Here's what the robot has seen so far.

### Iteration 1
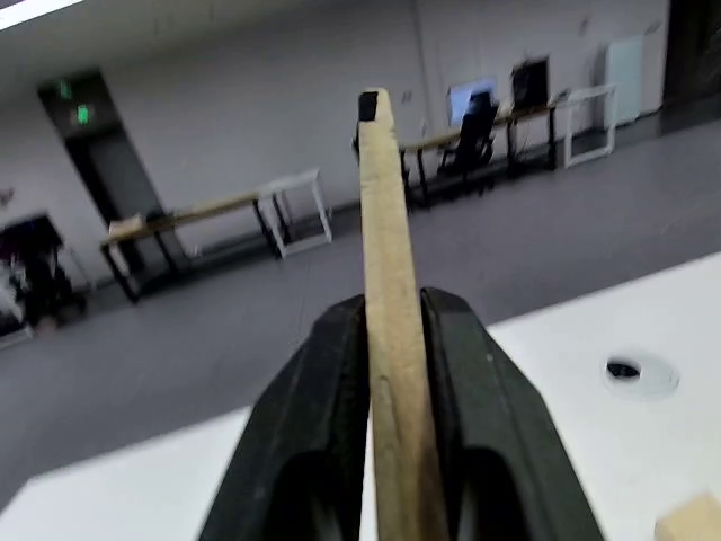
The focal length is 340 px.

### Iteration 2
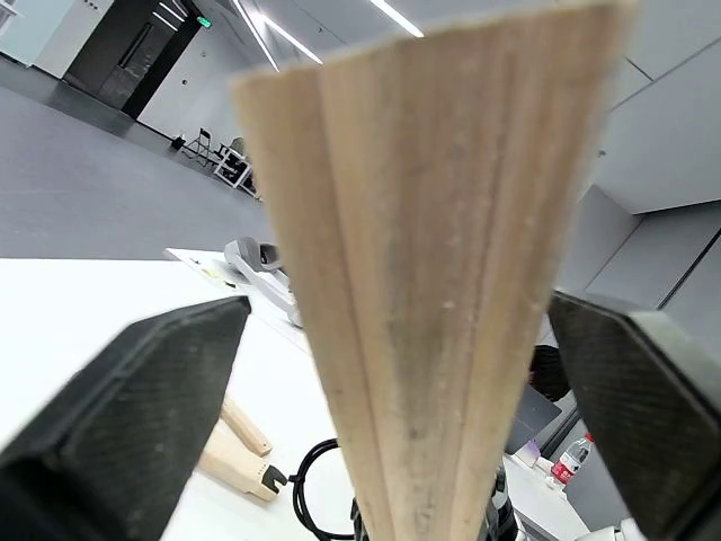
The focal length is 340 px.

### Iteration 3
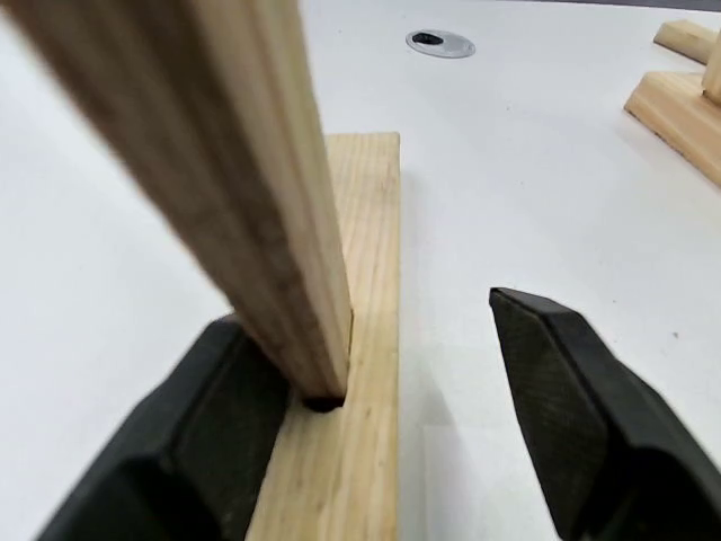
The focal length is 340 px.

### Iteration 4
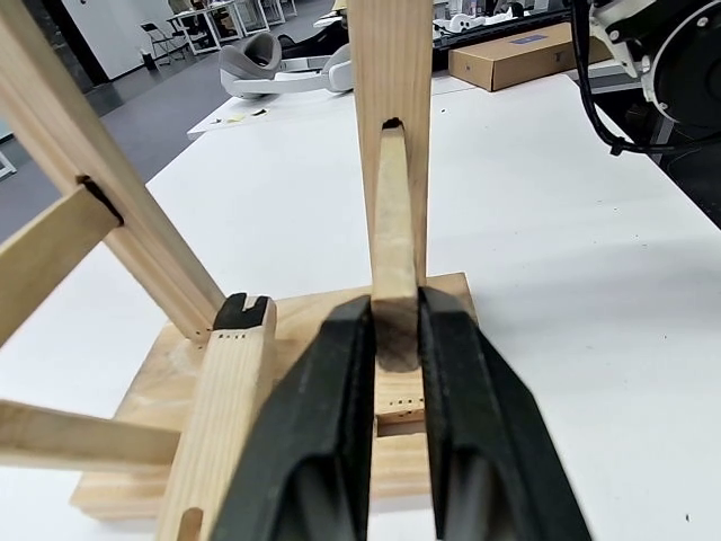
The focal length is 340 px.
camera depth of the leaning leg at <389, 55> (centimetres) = 12.2
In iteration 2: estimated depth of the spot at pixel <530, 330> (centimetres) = 6.6
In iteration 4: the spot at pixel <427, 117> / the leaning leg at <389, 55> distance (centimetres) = 2.5
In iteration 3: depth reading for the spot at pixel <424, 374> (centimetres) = 11.3
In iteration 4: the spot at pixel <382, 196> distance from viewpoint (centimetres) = 10.8
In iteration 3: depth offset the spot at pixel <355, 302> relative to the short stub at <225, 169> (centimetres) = 6.5
